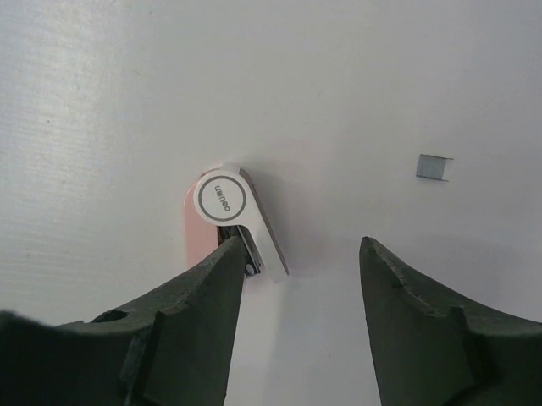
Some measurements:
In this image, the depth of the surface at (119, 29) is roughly 171 mm.
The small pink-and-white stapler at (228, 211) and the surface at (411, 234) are 108 mm apart.
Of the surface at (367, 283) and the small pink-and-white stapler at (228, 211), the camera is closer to the surface at (367, 283).
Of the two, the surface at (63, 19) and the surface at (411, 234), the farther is the surface at (411, 234).
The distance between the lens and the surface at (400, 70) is 184 mm.
